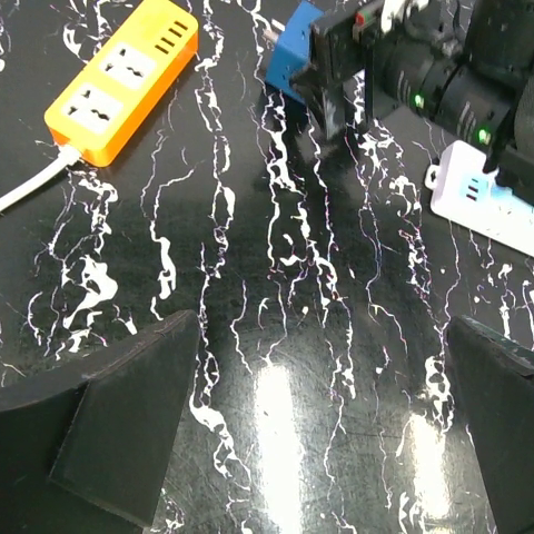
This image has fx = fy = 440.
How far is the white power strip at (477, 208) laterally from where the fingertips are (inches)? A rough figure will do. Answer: Right by 6 inches.
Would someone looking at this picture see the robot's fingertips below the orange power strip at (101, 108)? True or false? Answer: True.
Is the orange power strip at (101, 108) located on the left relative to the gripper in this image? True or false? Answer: True.
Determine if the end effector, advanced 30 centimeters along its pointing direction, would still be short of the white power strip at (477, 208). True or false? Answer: False.
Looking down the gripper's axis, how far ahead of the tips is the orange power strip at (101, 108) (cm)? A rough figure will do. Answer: 24 centimeters.
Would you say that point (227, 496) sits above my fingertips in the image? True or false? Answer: False.
